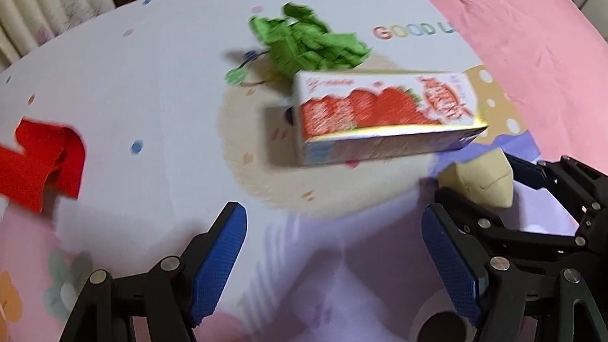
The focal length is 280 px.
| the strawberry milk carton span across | 54 mm. |
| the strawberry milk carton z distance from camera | 156 mm. |
